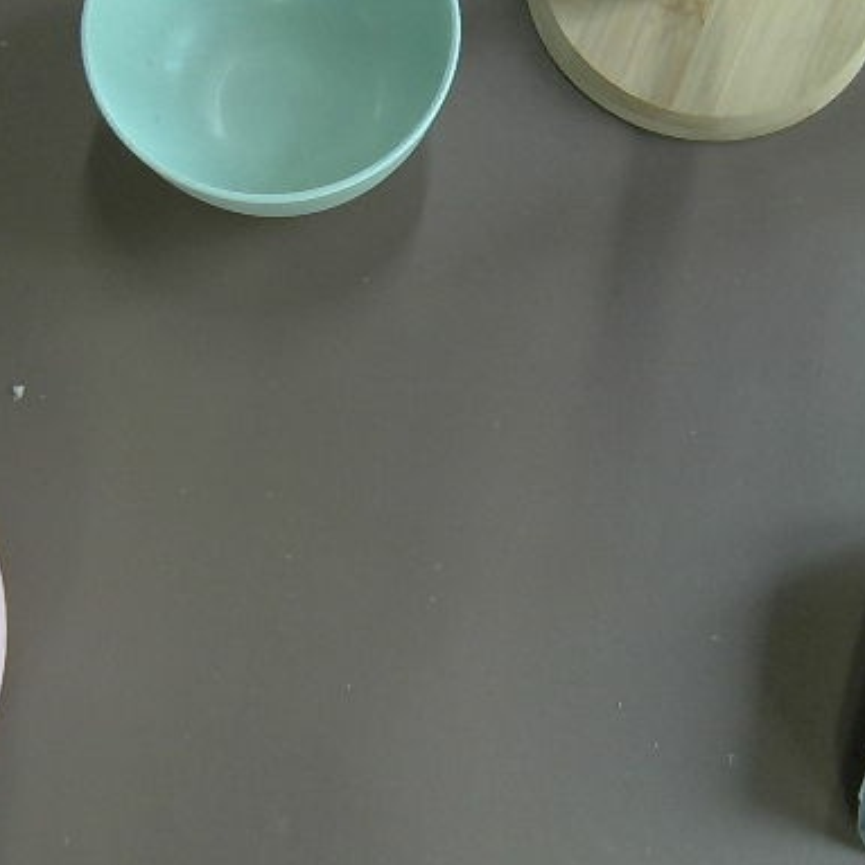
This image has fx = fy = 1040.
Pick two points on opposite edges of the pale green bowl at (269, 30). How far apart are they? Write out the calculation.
Physical size ≈ 13.2 cm
Opposite edges: (84, 51), (457, 51)
Size in the image = 457 - 84 = 373 px
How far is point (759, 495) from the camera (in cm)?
39.8
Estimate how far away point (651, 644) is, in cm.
38.6
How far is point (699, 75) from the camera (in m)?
0.419
